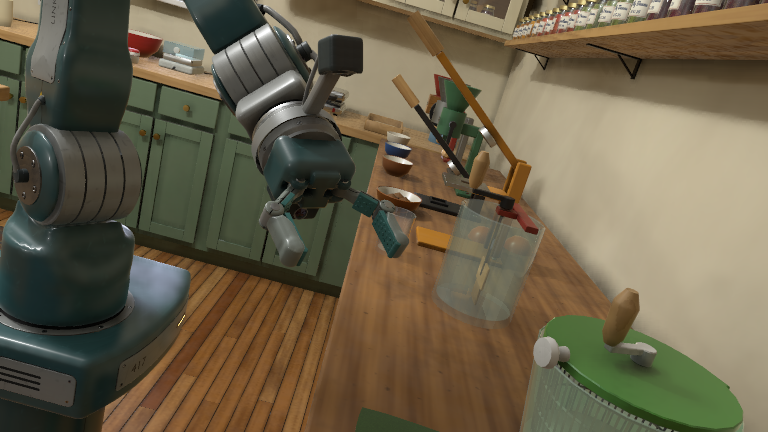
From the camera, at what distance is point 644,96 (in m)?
1.326

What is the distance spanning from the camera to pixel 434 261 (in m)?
1.111

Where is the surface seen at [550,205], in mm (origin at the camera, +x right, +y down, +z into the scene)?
(535, -34, 1776)

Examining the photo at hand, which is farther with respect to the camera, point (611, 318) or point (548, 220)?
point (548, 220)

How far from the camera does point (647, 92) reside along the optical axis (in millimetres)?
1316

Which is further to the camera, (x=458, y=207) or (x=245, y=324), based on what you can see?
(x=245, y=324)

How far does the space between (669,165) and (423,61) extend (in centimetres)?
202.9

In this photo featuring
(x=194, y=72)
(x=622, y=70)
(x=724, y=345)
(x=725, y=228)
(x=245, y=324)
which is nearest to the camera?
(x=724, y=345)

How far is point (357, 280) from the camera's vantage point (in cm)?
91.9

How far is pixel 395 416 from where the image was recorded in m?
0.602

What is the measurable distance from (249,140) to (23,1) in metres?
1.578

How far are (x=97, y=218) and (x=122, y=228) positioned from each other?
42 millimetres

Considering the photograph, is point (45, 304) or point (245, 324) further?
point (245, 324)

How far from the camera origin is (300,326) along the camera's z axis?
8.151 ft

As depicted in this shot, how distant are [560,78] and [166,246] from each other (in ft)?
6.647

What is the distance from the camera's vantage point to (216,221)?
105.34 inches

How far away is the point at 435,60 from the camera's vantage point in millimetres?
2983

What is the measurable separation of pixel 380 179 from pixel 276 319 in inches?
43.24

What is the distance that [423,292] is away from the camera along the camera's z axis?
0.946 metres

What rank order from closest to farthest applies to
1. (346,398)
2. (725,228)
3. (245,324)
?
1. (346,398)
2. (725,228)
3. (245,324)

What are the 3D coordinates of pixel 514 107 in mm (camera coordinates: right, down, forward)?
(628, -522, 2661)

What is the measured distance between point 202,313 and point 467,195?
130.0 centimetres

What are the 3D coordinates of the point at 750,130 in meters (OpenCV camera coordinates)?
(0.604, -0.141, 0.911)
